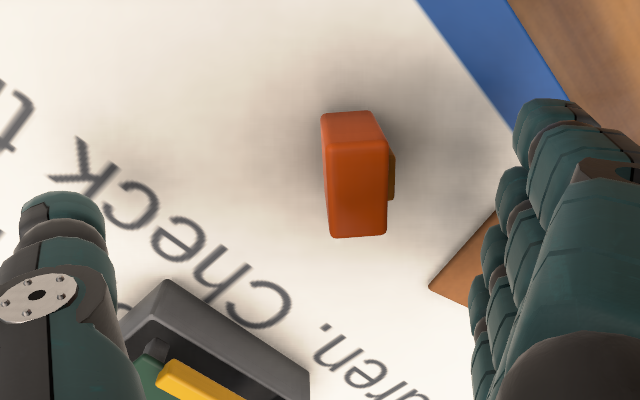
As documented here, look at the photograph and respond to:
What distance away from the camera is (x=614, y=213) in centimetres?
7.2

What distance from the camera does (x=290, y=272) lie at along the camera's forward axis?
0.777 feet

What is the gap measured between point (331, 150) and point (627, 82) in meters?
0.157

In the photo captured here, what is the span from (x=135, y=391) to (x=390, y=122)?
0.497 ft

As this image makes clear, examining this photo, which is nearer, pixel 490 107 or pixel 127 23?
pixel 127 23

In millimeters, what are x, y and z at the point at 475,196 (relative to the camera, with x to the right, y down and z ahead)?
(83, -2, 218)

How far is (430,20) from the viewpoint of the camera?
174 millimetres

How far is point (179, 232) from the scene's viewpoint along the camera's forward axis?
22.0cm

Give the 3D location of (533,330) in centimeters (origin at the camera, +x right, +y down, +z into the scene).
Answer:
(3.1, 1.9, 5.9)

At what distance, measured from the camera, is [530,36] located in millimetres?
185

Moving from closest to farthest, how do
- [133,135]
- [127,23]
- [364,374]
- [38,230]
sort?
1. [38,230]
2. [127,23]
3. [133,135]
4. [364,374]

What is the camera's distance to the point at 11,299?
0.103 metres

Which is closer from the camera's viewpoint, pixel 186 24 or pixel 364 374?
pixel 186 24

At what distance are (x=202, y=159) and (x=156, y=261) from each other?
7.0cm

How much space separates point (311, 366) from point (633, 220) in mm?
242

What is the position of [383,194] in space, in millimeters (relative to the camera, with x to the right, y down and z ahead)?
(26, -2, 164)

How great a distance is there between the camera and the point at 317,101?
189 millimetres

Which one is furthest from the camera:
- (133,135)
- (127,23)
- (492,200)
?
(492,200)

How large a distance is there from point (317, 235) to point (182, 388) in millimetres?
102

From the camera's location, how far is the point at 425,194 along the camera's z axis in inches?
8.49

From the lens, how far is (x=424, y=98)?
0.191 metres

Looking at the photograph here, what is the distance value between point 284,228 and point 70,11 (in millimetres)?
136
